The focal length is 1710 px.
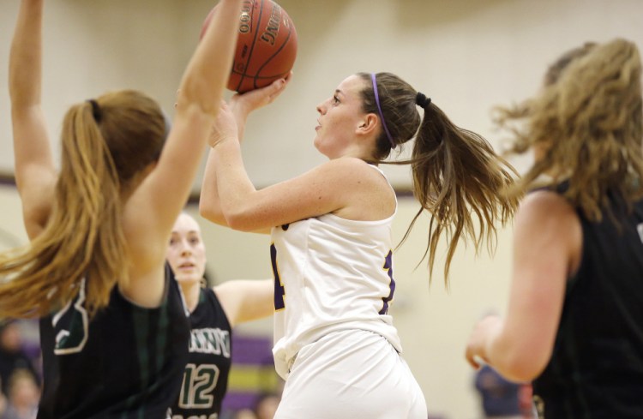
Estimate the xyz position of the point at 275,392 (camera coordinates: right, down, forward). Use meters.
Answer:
(-0.51, 2.05, 19.12)

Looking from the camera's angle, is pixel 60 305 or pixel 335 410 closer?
pixel 60 305

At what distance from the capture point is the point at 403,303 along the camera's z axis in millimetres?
19656

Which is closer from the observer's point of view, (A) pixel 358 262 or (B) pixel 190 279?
(A) pixel 358 262

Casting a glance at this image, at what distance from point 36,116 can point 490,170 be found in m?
2.65

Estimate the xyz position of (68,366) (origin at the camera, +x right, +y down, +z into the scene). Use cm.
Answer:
(-67, 42, 453)

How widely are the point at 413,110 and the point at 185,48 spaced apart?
1577 cm

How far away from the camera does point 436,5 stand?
20.7m

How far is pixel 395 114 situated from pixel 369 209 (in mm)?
693

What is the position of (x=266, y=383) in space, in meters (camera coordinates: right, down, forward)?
(-0.65, 2.05, 20.06)

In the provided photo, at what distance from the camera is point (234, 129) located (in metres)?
6.91

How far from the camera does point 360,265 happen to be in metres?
6.40

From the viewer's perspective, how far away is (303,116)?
70.9 feet

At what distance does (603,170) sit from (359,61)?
55.5 ft

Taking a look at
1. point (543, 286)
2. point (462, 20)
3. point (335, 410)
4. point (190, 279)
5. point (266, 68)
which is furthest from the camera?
point (462, 20)

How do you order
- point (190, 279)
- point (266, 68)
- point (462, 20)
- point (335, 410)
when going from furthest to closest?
point (462, 20), point (190, 279), point (266, 68), point (335, 410)

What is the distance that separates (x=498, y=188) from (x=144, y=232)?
3.10 metres

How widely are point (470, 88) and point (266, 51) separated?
42.3 feet

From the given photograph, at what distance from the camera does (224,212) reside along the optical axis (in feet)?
21.4

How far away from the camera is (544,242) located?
4.22 m

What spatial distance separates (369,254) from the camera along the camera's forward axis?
648cm

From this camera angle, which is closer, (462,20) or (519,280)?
(519,280)

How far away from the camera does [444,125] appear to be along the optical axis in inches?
291
